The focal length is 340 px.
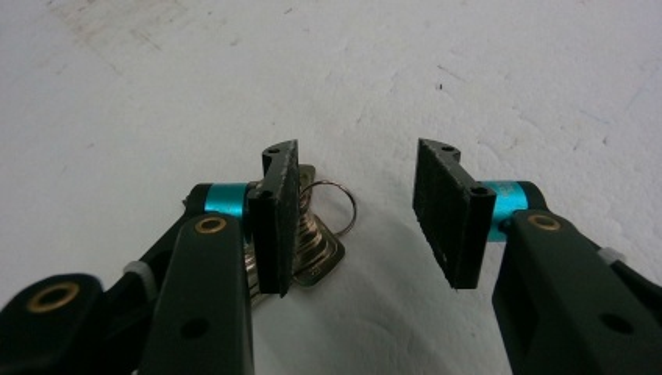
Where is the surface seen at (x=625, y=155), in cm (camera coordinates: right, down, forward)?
(10.0, -1.1, 11.4)

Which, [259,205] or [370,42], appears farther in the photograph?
[370,42]

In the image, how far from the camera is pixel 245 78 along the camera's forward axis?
15.5cm

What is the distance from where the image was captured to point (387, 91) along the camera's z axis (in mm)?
140

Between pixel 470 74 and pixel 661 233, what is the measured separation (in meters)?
0.082

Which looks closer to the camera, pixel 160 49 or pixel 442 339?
pixel 442 339

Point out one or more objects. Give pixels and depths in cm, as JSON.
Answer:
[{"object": "keys", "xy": [313, 235], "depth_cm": 11.3}]

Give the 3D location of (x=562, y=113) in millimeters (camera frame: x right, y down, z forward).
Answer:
(86, -27, 125)

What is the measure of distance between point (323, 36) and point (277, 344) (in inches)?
5.24

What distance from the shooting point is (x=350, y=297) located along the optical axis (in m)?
0.105

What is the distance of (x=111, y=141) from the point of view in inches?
5.85

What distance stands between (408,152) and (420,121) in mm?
15

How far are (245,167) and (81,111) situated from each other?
0.307 feet

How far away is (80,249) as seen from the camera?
4.95 inches

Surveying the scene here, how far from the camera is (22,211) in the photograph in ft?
0.452

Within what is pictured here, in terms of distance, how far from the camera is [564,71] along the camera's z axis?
13.3 centimetres

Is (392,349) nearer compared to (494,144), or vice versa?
(392,349)

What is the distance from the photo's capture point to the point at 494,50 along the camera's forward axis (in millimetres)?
143
